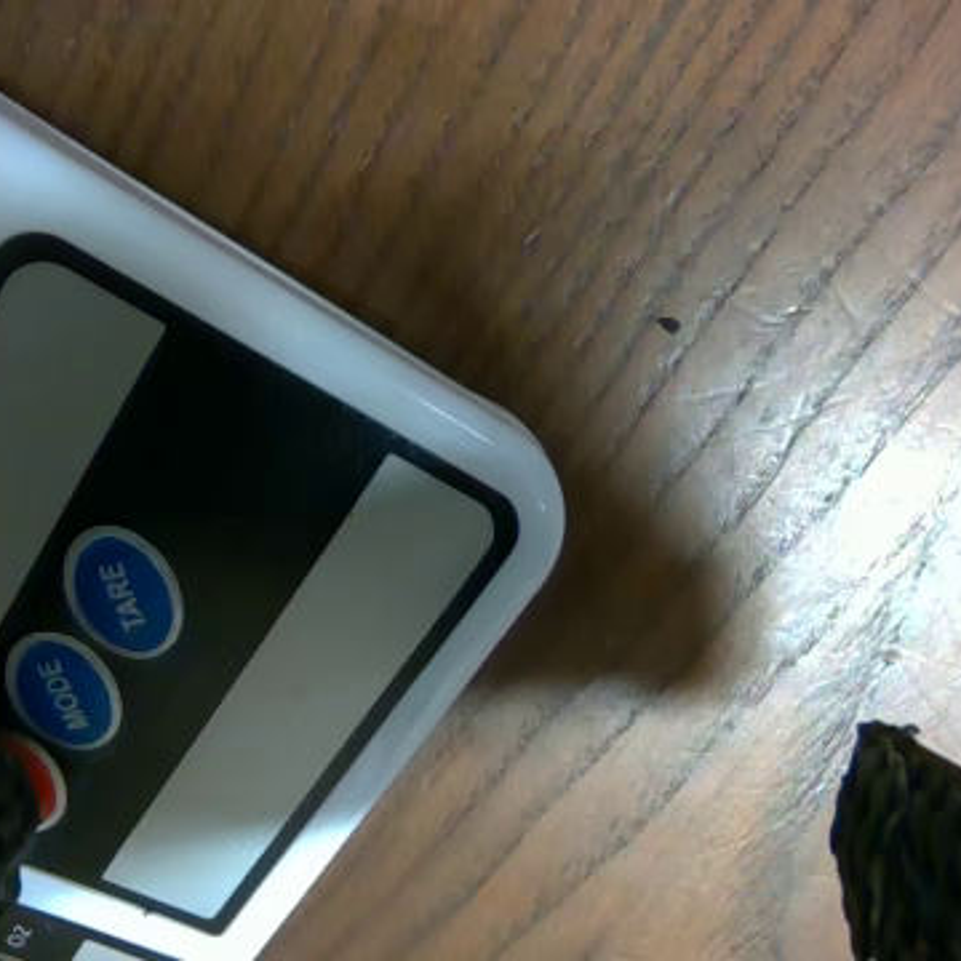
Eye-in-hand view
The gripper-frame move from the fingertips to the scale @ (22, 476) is 3.8 cm left, 3.7 cm up and 0.2 cm forward.
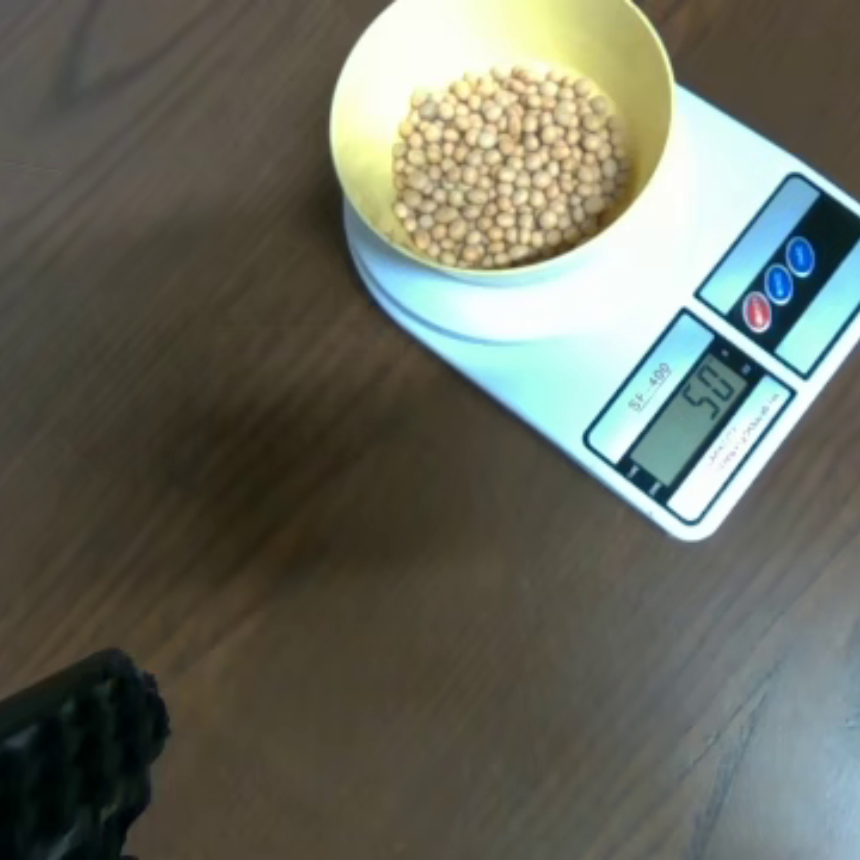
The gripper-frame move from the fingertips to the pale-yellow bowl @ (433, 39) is 3.5 cm left, 7.6 cm up and 25.5 cm forward.
